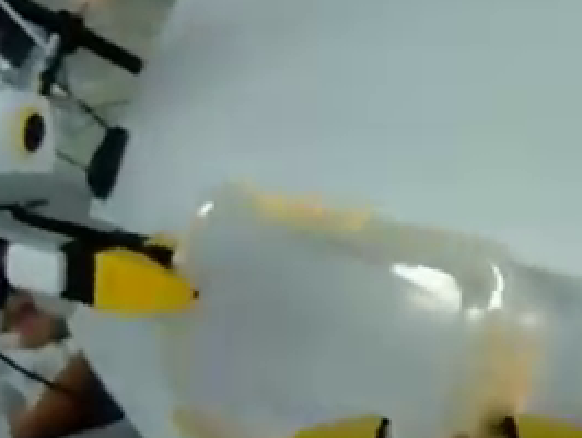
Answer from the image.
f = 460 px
closest to lens, the spot at column 458, row 198 or the spot at column 309, row 47: spot at column 458, row 198
the spot at column 578, row 390 depth value (cm): 14.6
Distance (the spot at column 370, row 95, the spot at column 458, row 198) (cm): 9.9
